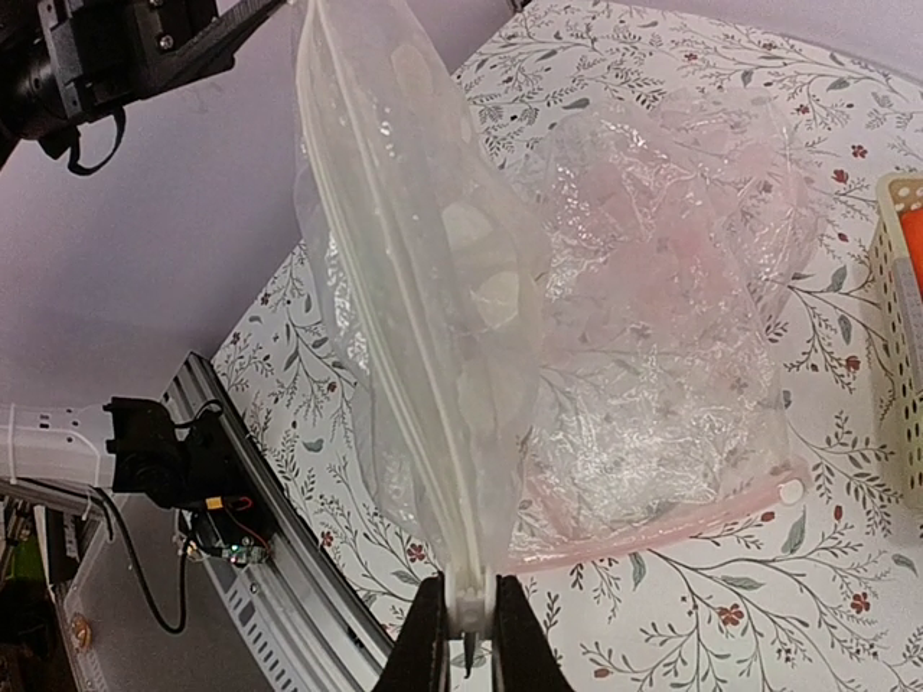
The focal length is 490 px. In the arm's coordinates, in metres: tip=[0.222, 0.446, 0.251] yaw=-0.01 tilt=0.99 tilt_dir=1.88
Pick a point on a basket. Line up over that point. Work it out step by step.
Basket: at (889, 260)
Going straight down, the gripper lands at: (632, 572)
Offset right in the picture: about 0.217 m
Offset up in the picture: about 0.154 m
Picture right, in the arm's axes = (cos(yaw), sin(yaw)) = (cos(-0.01), sin(-0.01)) = (1.000, -0.010)
Picture up, in the arm's axes = (-sin(yaw), cos(yaw)) = (0.010, 1.000)
Move = offset right * picture right + offset up * picture up = 0.217 * (1.000, -0.010) + 0.154 * (0.010, 1.000) = (0.219, 0.152) m
New position = tip + move = (0.222, 0.446) + (0.219, 0.152) = (0.441, 0.598) m
Distance to move = sqrt(0.219^2 + 0.152^2) = 0.267 m
Lined up before moving (within 0.02 m)? 0.267 >= 0.02, so no
